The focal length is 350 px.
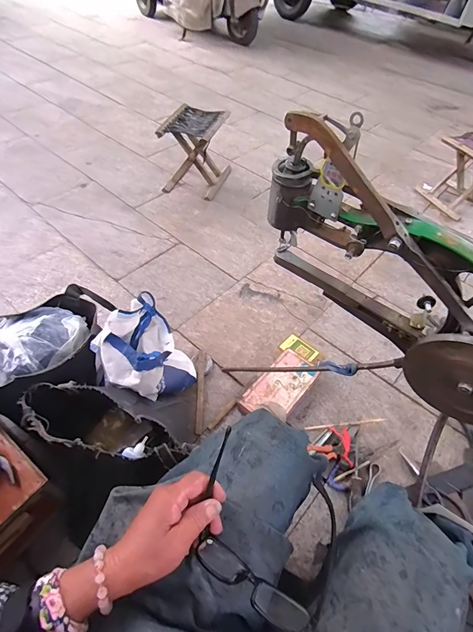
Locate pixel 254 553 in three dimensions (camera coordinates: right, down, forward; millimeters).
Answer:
(19, 258, 378)

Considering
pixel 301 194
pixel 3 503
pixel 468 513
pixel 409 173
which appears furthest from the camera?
pixel 409 173

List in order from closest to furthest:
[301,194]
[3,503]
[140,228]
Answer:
[301,194] → [3,503] → [140,228]

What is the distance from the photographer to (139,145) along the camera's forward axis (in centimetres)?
160.9

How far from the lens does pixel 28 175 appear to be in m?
1.476

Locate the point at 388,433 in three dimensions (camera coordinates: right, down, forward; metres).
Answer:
(0.382, 0.296, 0.872)

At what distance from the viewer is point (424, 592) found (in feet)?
1.127

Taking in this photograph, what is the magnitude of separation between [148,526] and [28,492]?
1.298 feet

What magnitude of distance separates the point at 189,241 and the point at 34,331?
669 millimetres

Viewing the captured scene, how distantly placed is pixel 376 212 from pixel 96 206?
1215 millimetres

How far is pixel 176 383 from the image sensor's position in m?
0.832

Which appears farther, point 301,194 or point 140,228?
point 140,228

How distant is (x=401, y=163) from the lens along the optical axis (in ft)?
4.979

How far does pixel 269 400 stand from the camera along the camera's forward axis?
87.3cm

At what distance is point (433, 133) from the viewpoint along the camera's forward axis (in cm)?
182.2

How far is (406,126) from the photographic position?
1867 millimetres

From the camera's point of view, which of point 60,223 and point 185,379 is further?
point 60,223

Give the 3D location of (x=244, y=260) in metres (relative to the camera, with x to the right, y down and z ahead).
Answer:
(0.029, -0.194, 1.224)

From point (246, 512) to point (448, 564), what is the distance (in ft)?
0.689

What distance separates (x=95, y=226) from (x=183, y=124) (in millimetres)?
503

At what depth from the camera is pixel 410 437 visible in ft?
2.846

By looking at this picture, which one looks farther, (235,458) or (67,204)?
(67,204)

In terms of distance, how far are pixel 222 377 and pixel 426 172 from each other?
4.443 ft
